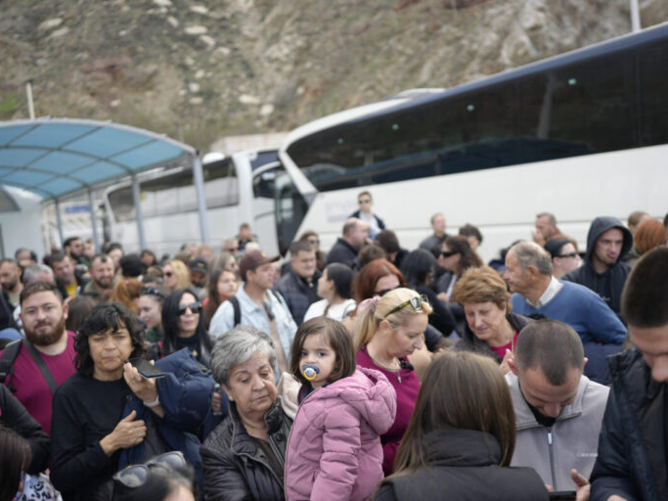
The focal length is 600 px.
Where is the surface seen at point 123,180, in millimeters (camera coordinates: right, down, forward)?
(-5768, -1918, 16445)

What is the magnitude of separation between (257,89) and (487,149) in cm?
3866

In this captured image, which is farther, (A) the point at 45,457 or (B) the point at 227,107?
(B) the point at 227,107

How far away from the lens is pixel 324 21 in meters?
46.0

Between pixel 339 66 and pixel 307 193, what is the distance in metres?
27.6

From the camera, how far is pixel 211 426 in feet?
12.5

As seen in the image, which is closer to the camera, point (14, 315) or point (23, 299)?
point (23, 299)

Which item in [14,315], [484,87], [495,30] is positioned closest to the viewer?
[14,315]

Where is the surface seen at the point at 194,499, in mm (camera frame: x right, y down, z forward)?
(-471, 838, 2020)

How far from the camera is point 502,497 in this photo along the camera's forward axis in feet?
6.52

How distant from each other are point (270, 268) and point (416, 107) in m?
9.36

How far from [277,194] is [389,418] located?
53.8ft

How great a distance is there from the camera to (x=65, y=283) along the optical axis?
28.5 ft

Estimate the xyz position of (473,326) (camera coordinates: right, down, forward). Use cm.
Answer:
(92, 50, 394)

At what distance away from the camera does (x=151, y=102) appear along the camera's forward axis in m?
47.3

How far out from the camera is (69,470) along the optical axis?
3.26m

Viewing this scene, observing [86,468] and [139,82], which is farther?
[139,82]

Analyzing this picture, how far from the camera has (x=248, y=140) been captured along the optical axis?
134 ft

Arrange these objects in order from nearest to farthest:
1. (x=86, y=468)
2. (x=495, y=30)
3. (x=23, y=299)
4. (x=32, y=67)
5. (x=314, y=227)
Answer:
(x=86, y=468)
(x=23, y=299)
(x=314, y=227)
(x=495, y=30)
(x=32, y=67)

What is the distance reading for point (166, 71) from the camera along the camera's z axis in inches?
1913

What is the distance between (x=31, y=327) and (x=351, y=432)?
2.79m

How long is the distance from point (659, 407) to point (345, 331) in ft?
5.13

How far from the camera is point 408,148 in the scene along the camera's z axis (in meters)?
14.3
